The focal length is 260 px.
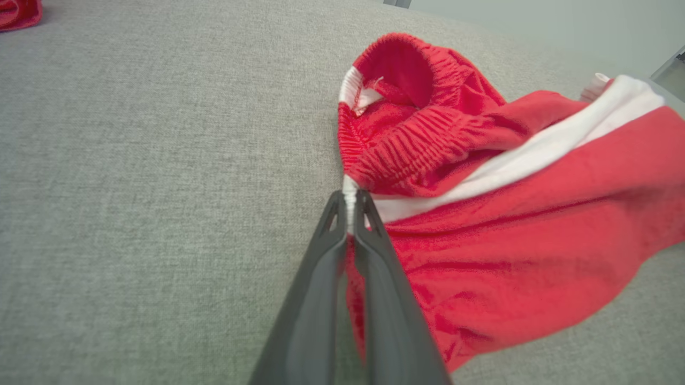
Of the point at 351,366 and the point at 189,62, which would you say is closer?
the point at 351,366

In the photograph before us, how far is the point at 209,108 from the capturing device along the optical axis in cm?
13.4

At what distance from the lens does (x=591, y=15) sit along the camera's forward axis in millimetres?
624

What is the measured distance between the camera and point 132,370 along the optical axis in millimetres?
73

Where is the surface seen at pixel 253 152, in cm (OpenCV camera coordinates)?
(-4.3, -1.5, 12.5)

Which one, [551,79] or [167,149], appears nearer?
[167,149]

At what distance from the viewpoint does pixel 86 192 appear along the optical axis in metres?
0.097

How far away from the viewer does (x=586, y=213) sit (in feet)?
0.423

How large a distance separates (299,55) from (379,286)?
16.7 centimetres

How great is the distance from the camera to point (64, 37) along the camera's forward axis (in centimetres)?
14.4

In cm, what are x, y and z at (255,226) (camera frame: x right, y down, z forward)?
(-3.6, 1.7, 10.6)

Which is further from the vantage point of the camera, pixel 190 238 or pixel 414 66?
pixel 414 66

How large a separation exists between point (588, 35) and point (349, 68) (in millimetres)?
878

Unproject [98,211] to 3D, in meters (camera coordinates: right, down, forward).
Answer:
(-0.093, 0.011, 0.094)

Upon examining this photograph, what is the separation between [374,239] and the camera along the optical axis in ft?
0.269

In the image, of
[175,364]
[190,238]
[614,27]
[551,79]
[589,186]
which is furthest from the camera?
[614,27]

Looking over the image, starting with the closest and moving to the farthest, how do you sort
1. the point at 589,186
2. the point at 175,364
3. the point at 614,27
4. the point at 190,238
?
the point at 175,364 → the point at 190,238 → the point at 589,186 → the point at 614,27

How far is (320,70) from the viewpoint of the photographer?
0.175m

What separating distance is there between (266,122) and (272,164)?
0.028 meters

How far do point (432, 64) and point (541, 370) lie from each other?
14.5 cm

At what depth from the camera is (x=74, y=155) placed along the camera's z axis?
104 millimetres

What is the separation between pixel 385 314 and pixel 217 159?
0.098m

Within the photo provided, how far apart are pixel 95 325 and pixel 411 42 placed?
0.172m
